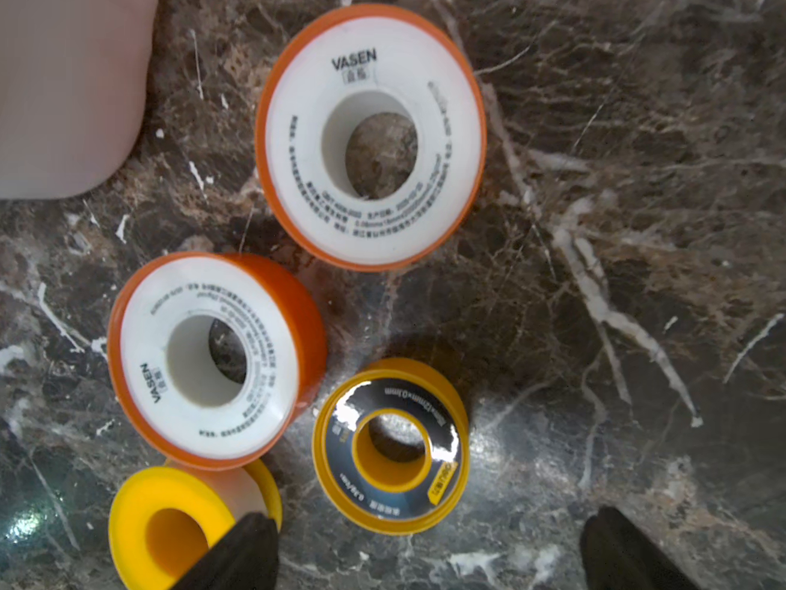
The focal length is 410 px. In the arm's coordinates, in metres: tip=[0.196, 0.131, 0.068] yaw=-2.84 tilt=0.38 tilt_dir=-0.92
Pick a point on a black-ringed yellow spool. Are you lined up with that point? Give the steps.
Black-ringed yellow spool: pixel (397, 496)
Spot straight below the gripper: (449, 444)
Gap right in the picture: about -0.018 m
Gap up in the picture: about -0.021 m
Picture right, in the arm's axes = (cos(yaw), sin(yaw)) = (cos(-2.84), sin(-2.84)) = (-0.955, -0.297)
Picture up, in the arm's axes = (-sin(yaw), cos(yaw)) = (0.297, -0.955)
Move = gap right * picture right + gap up * picture up = -0.018 * (-0.955, -0.297) + (-0.021) * (0.297, -0.955) = (0.011, 0.025) m
Goal = tip + move = (0.196, 0.131) + (0.011, 0.025) = (0.207, 0.156) m
Length of the move = sqrt(0.011^2 + 0.025^2) = 0.027 m
Lined up (within 0.02 m)? 0.027 >= 0.02, so no
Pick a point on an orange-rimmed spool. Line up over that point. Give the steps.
Orange-rimmed spool: pixel (369, 60)
Spot straight below the gripper: (449, 444)
Gap right in the picture: about -0.024 m
Gap up in the picture: about 0.113 m
Picture right, in the arm's axes = (cos(yaw), sin(yaw)) = (cos(-2.84), sin(-2.84)) = (-0.955, -0.297)
Picture up, in the arm's axes = (-sin(yaw), cos(yaw)) = (0.297, -0.955)
Move = gap right * picture right + gap up * picture up = -0.024 * (-0.955, -0.297) + 0.113 * (0.297, -0.955) = (0.056, -0.101) m
Goal = tip + move = (0.196, 0.131) + (0.056, -0.101) = (0.252, 0.030) m
Length of the move = sqrt(0.056^2 + (-0.101)^2) = 0.115 m
Already lined up (within 0.02 m)? 0.115 >= 0.02, so no
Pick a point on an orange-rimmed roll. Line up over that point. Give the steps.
Orange-rimmed roll: pixel (213, 421)
Spot straight below the gripper: (449, 444)
Gap right in the picture: about -0.084 m
Gap up in the picture: about 0.004 m
Picture right, in the arm's axes = (cos(yaw), sin(yaw)) = (cos(-2.84), sin(-2.84)) = (-0.955, -0.297)
Picture up, in the arm's axes = (-sin(yaw), cos(yaw)) = (0.297, -0.955)
Move = gap right * picture right + gap up * picture up = -0.084 * (-0.955, -0.297) + 0.004 * (0.297, -0.955) = (0.081, 0.021) m
Goal = tip + move = (0.196, 0.131) + (0.081, 0.021) = (0.277, 0.152) m
Length of the move = sqrt(0.081^2 + 0.021^2) = 0.084 m
Already lined up (within 0.02 m)? 0.084 >= 0.02, so no
